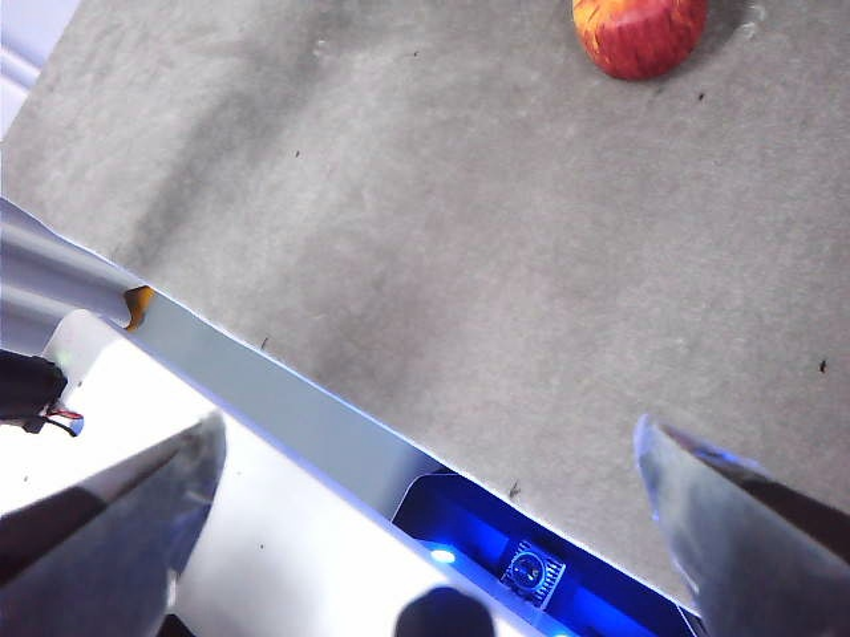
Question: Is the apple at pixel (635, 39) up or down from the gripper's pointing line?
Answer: Up

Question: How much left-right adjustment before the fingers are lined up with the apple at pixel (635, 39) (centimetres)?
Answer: Right: 10.7 centimetres

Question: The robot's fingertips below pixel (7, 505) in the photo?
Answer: No

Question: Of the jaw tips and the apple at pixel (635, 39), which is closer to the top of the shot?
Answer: The apple at pixel (635, 39)

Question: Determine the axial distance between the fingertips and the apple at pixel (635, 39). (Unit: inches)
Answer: 9.3 inches

